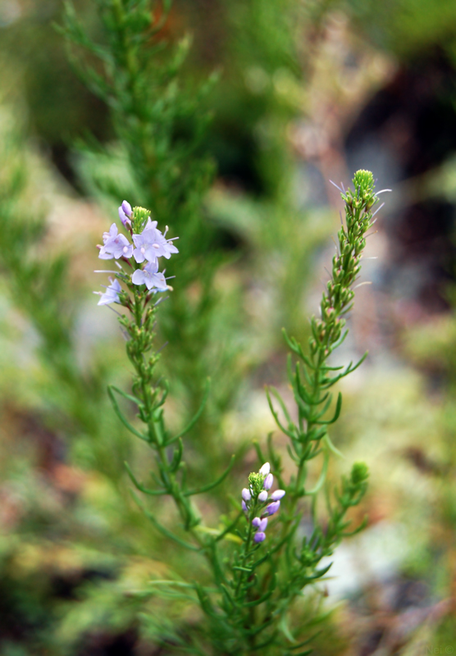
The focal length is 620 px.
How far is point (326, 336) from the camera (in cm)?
19.0
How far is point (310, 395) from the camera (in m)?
0.200
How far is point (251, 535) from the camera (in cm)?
18.0
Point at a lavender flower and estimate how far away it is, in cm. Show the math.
Location: (152, 243)
Endpoints: (134, 242), (175, 246)
Apparent size = √((175 - 134)² + (246 - 242)²) = 41 px
True size ≈ 1.1 cm
Distance = focal length × true size / apparent size = 620 × 1.1 / 41 = 16.6 cm
